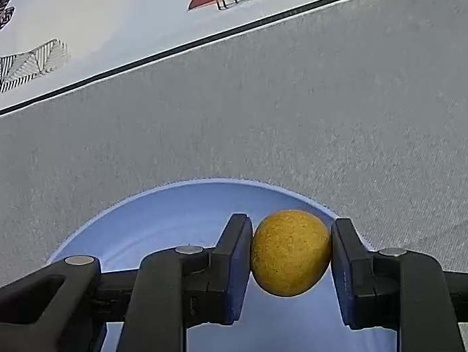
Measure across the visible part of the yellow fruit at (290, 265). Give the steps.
True size: about 2.4 cm
Opposite edges: (290, 209), (290, 297)
Apparent size = 297 - 209 = 88 px
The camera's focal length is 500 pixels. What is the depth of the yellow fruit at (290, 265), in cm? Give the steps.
Depth = focal length * true size / apparent size = 500 * 2.4 / 88 = 13.6 cm
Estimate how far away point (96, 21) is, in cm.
42.4
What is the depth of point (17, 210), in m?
0.298
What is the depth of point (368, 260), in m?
0.104
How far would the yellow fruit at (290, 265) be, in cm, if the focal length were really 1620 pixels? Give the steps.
Depth = focal length * true size / apparent size = 1620 * 2.4 / 88 = 44.2 cm
